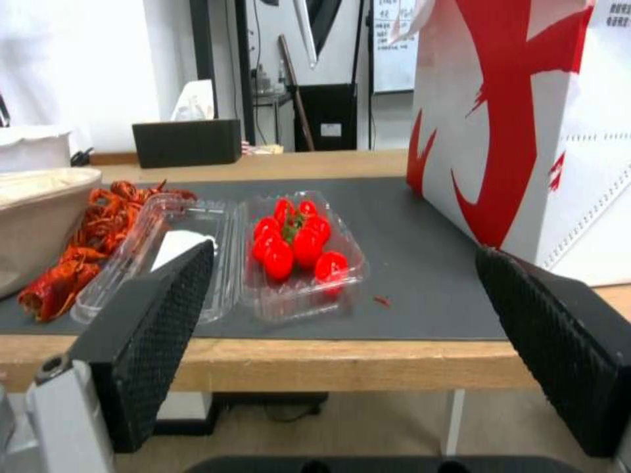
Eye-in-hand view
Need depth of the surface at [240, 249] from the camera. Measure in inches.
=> 13.4
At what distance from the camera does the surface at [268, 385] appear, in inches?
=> 9.1
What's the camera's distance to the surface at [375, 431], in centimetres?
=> 112.0
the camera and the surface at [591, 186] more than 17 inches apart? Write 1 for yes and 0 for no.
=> 0
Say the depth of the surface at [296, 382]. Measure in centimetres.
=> 22.9
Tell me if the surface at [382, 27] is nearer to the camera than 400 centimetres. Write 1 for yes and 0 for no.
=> 1
